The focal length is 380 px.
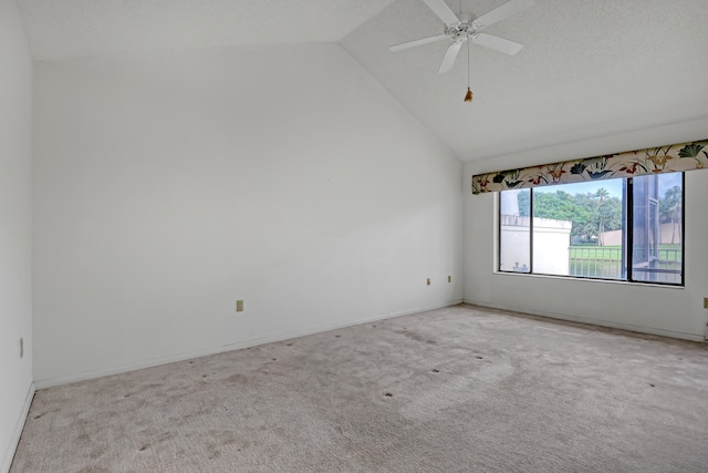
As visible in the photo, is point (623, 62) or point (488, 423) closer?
point (488, 423)

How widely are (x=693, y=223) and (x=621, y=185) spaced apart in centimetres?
84

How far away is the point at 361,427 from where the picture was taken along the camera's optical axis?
2.09 meters

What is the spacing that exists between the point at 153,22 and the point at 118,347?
2.34 metres

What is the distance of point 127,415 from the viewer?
2.23 metres

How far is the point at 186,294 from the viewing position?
321 cm

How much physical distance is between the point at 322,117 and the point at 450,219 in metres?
2.48

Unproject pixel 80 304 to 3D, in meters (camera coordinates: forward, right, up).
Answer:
(2.74, -1.96, -0.48)

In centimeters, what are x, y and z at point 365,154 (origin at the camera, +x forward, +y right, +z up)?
(454, 14, 97)

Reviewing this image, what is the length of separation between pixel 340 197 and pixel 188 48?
6.55 feet

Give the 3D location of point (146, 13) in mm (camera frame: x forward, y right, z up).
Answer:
(2469, -1339, 1436)

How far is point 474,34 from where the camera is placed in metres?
2.71

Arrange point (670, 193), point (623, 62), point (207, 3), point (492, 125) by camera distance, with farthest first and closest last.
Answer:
point (492, 125), point (670, 193), point (623, 62), point (207, 3)

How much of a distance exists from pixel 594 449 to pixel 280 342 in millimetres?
2628

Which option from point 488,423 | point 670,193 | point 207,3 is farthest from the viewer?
point 670,193

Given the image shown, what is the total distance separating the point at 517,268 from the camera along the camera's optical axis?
17.4ft

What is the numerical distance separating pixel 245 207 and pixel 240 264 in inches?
20.6

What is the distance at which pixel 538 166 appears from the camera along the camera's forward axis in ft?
15.8

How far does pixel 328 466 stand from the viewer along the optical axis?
1.74m

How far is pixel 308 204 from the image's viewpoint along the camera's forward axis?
4.01 m

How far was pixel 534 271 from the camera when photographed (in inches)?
202

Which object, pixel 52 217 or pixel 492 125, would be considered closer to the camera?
pixel 52 217

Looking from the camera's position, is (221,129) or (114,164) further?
(221,129)
